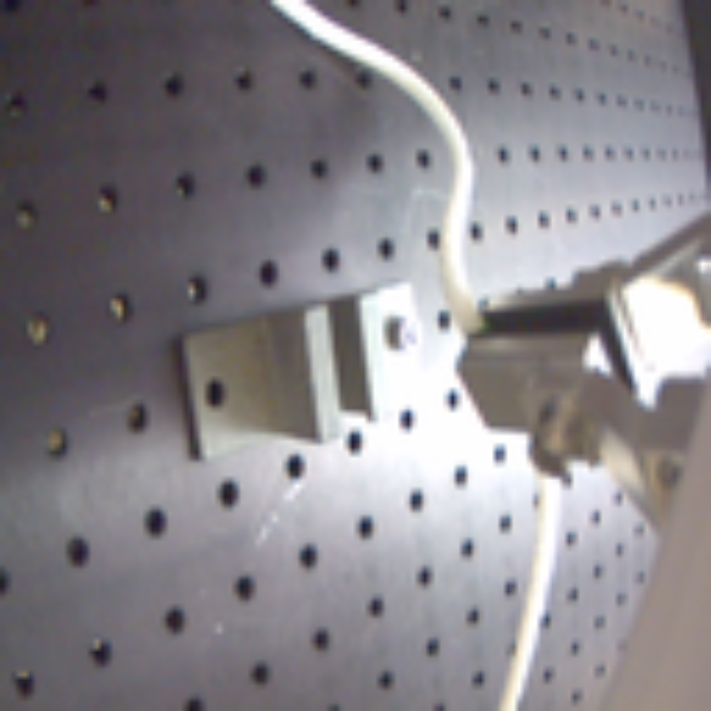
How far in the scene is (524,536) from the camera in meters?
0.262

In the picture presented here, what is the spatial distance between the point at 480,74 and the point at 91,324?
0.181 meters

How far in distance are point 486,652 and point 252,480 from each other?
0.132m

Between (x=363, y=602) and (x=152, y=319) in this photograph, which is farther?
(x=363, y=602)

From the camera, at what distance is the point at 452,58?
0.770 ft

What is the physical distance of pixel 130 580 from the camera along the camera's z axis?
0.160m

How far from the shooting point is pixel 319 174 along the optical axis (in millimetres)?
210

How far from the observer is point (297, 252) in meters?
0.193

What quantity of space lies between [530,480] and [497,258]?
0.262ft

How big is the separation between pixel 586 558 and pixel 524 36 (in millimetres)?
207

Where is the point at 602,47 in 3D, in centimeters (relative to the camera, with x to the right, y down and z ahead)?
(14.3, -13.9, 30.8)

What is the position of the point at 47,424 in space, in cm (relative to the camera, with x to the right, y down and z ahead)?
(-8.7, 1.4, 14.7)

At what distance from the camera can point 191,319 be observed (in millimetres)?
172

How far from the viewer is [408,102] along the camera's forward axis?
221mm

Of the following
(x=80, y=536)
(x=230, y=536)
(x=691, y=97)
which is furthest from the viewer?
(x=691, y=97)

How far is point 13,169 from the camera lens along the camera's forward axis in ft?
0.460

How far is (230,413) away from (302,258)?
4.7 cm

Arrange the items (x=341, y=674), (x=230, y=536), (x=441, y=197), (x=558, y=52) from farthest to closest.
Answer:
(x=558, y=52), (x=441, y=197), (x=341, y=674), (x=230, y=536)

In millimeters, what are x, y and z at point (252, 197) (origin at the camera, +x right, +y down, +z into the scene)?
(-35, -39, 183)

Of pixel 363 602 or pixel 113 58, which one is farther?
pixel 363 602

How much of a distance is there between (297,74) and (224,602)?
0.443 feet

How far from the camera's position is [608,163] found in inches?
12.09

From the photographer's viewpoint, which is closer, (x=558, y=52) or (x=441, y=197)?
(x=441, y=197)
